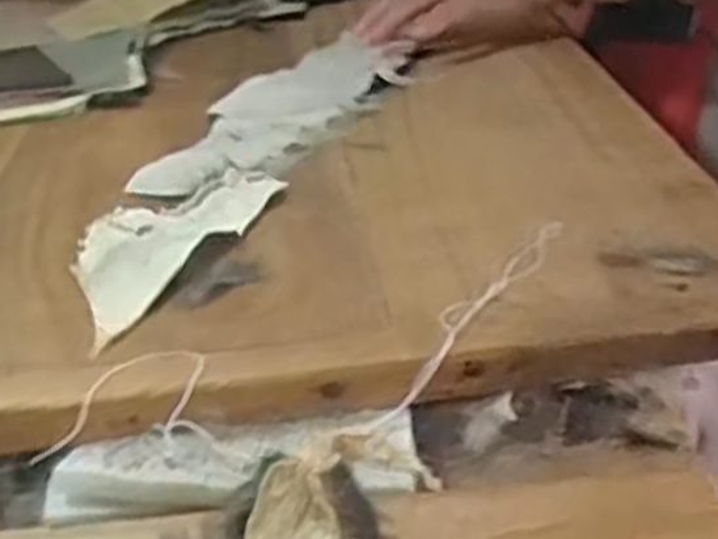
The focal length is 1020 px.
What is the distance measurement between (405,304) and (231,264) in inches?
3.94

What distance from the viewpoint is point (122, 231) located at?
543mm

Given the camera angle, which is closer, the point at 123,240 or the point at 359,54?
the point at 123,240

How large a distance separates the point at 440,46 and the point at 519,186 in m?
0.248

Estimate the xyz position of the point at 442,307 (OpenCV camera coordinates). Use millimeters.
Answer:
(39, 18, 477)

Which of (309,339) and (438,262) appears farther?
(438,262)

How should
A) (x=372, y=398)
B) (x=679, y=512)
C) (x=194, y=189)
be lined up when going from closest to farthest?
(x=679, y=512)
(x=372, y=398)
(x=194, y=189)

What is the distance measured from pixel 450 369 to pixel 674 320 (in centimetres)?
10.4

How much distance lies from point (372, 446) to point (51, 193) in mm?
304

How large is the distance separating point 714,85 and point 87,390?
0.631 metres

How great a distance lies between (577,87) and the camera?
27.90 inches

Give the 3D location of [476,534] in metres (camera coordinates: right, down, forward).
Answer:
(0.045, 0.101, 0.391)

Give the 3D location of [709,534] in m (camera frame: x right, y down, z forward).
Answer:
(0.131, 0.099, 0.382)

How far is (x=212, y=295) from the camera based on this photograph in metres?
0.500

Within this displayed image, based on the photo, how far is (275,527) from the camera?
38.0 centimetres

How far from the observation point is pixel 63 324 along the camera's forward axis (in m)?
0.492

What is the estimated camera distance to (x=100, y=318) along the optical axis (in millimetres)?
484

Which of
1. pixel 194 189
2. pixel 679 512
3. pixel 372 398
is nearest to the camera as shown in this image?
pixel 679 512

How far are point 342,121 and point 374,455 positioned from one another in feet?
1.035

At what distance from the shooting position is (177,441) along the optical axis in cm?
42.3

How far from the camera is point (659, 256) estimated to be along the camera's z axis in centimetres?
50.3

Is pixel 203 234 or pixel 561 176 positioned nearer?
pixel 203 234

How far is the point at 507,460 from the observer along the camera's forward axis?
44.3 cm
